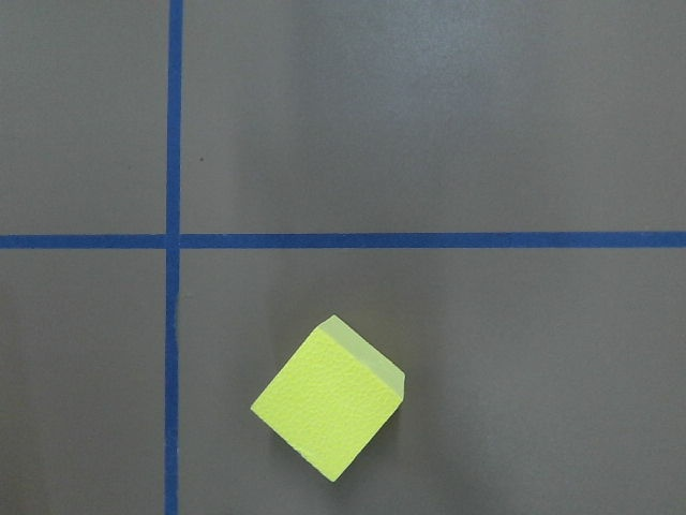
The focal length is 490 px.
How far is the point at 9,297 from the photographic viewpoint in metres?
0.36

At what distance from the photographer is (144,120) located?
345 mm

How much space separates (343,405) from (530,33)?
0.837 ft

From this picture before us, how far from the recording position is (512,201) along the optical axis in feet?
1.03

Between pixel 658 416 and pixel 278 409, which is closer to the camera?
pixel 278 409

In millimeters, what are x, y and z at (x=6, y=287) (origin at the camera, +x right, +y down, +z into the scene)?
(-244, 23, 358)

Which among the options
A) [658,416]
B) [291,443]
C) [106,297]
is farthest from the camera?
[106,297]

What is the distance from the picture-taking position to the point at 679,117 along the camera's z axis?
0.30 metres

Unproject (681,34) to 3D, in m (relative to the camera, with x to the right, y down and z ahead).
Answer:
(0.208, -0.136, 0.302)

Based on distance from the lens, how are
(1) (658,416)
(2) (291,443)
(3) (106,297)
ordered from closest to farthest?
(2) (291,443) → (1) (658,416) → (3) (106,297)

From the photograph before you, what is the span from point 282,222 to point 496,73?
0.553 ft

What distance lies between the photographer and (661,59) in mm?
303

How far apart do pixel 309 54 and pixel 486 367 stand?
236 mm

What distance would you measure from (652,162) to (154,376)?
353mm

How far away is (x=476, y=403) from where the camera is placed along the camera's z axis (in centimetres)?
31.6

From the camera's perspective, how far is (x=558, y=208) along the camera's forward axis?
0.31 m

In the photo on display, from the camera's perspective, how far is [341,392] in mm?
264

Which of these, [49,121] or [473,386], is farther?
[49,121]

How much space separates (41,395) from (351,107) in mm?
298

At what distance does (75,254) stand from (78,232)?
0.64 inches

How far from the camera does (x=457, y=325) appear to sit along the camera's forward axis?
0.32m

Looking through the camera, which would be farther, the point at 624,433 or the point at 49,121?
the point at 49,121

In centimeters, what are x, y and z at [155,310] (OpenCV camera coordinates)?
(-13.0, 3.8, 34.4)
